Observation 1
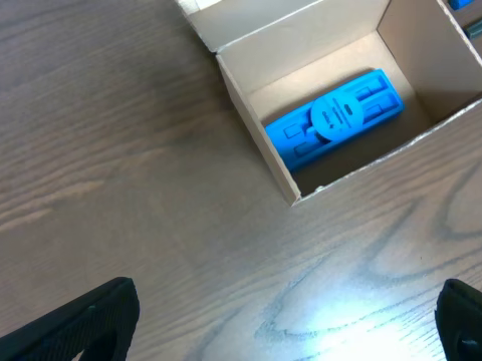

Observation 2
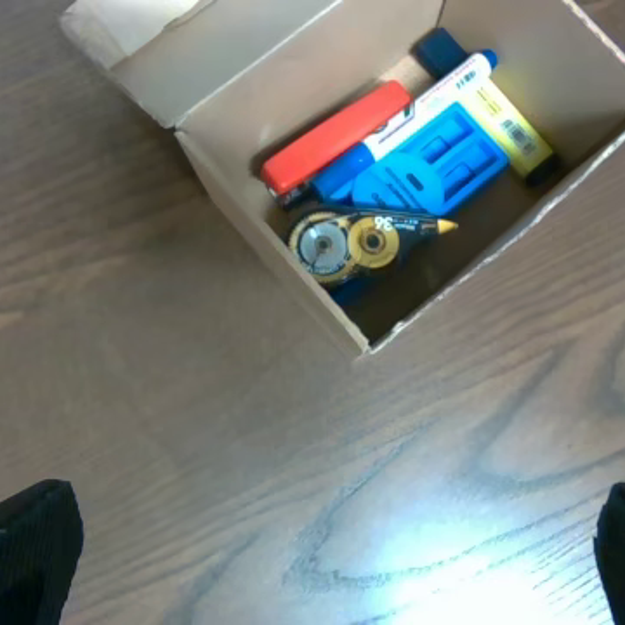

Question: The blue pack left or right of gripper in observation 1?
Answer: right

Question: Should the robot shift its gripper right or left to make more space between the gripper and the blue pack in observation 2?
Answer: left

